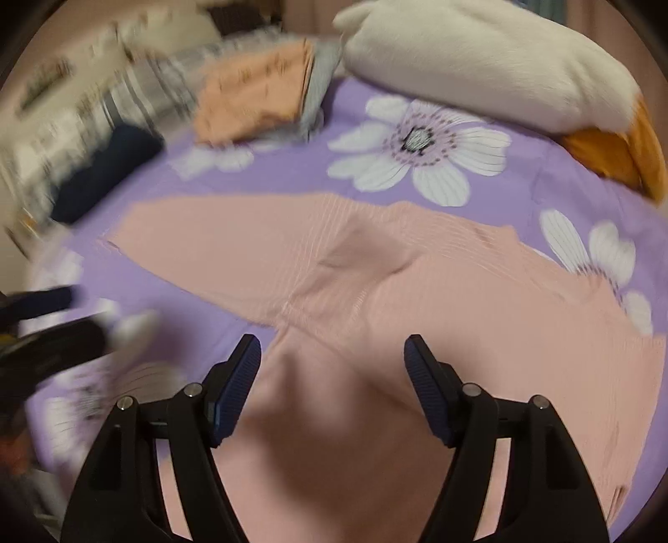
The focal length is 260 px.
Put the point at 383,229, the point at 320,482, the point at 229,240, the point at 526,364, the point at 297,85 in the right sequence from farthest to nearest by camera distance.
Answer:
the point at 297,85 > the point at 229,240 > the point at 383,229 > the point at 526,364 > the point at 320,482

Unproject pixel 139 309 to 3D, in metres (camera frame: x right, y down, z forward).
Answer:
(-0.206, 0.039, 0.210)

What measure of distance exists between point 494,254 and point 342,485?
0.714 feet

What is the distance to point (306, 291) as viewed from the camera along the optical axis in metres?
0.20

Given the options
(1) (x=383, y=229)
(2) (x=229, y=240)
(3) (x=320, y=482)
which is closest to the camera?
(3) (x=320, y=482)

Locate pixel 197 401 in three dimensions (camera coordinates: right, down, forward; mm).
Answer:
(-45, 42, 67)

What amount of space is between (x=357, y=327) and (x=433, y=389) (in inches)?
4.02

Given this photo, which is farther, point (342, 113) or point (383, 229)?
point (342, 113)

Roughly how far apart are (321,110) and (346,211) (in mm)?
235

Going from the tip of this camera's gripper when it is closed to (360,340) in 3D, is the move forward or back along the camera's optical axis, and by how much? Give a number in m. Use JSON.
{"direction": "forward", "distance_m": 0.043}

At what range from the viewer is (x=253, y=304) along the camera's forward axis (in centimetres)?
20.1

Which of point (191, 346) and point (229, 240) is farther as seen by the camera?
point (229, 240)

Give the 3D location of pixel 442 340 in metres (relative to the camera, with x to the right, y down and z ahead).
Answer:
(0.074, 0.047, 0.163)

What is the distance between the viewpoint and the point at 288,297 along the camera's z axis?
201 millimetres

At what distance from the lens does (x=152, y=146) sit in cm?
41.3

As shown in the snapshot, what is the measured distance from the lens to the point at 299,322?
0.19 meters

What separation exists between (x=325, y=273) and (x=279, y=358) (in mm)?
73

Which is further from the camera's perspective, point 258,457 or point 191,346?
point 191,346

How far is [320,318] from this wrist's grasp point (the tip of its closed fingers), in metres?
0.06

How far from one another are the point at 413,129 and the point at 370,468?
37.5 centimetres

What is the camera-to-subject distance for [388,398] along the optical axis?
144 millimetres

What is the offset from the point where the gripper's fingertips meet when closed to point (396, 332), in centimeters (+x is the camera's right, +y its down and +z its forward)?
(4.2, 0.5, 4.2)

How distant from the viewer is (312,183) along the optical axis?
0.29m

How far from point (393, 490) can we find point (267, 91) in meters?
0.51

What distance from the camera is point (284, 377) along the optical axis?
159 mm

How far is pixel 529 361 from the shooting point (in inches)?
5.45

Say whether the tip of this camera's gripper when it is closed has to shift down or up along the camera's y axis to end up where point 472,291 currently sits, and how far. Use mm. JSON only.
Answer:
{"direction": "up", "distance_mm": 22}
